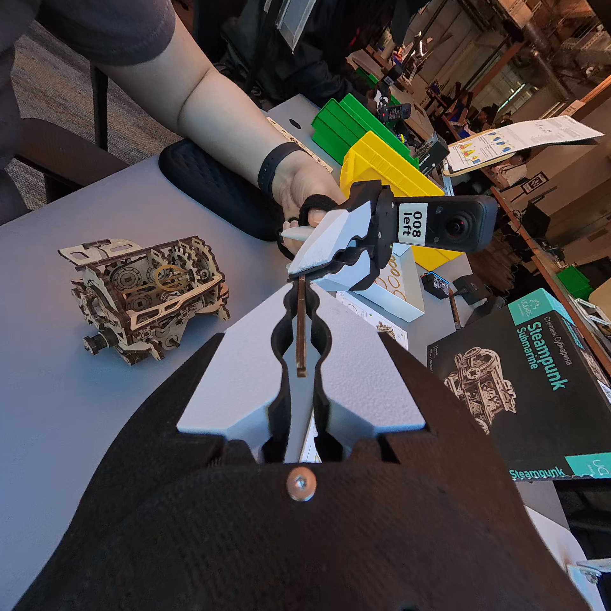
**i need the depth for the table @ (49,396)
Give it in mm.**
166 millimeters

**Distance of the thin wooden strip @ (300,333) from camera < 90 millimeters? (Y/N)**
N

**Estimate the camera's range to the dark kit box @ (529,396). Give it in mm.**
252 millimeters

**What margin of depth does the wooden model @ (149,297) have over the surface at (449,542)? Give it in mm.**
137 millimeters

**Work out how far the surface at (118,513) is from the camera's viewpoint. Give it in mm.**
49 millimeters

